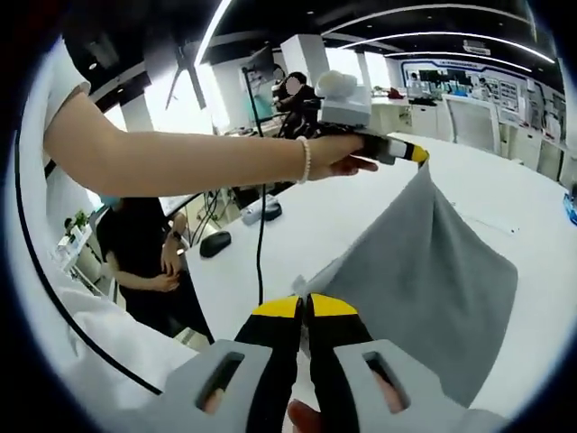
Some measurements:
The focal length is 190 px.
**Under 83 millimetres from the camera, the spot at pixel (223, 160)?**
no

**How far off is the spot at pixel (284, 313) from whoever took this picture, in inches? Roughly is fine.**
Its depth is about 3 inches.

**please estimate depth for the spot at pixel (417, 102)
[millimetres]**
The camera is 2056 millimetres from the spot at pixel (417, 102).

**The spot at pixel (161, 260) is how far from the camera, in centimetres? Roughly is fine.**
60 centimetres, roughly.

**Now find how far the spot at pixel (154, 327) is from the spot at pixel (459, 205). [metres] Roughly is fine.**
1.06 metres

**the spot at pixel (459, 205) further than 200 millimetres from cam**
yes

